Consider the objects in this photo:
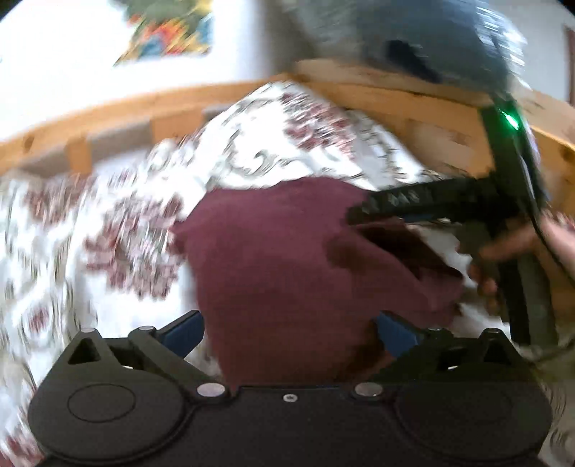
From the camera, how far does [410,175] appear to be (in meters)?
0.41

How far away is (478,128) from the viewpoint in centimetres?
33.5

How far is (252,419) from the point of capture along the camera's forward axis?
0.05 metres

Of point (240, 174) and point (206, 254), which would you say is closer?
point (206, 254)

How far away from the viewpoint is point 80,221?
0.30 m

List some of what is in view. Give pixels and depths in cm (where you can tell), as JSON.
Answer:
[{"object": "wooden headboard", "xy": [431, 108], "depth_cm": 38.4}, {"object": "small maroon garment", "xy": [280, 259]}, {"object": "floral bedspread", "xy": [144, 223], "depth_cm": 30.6}]

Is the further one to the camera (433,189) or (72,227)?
(72,227)

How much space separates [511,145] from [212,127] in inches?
19.38

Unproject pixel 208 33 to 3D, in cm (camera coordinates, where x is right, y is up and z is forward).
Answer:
(-19.9, 51.8, 47.5)

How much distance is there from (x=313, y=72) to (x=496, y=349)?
0.71 metres

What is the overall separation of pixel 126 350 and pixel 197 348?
14.2 centimetres

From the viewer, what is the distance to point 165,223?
0.31 metres

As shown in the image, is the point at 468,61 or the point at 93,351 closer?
the point at 93,351

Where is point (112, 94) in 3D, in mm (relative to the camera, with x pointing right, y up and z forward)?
(-385, 330, 415)

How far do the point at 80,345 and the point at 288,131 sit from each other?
1.430 ft

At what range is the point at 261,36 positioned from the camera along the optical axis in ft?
1.82

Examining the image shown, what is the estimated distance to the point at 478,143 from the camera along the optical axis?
0.35m

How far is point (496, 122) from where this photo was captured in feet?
0.41
